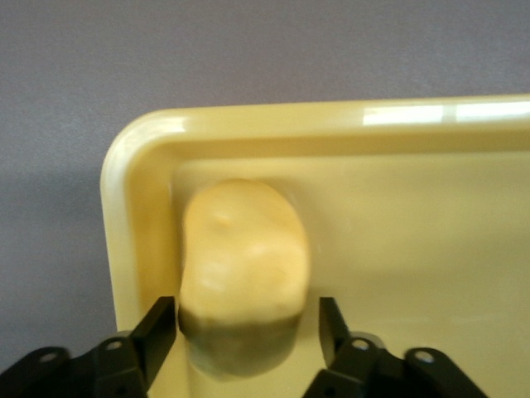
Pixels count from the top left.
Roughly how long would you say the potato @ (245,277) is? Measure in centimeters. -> 9.3cm
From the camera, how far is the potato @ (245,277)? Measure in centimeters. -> 13.9cm
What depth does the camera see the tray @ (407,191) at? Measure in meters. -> 0.180m
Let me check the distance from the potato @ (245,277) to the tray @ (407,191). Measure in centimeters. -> 10.5cm
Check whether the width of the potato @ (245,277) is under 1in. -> nope
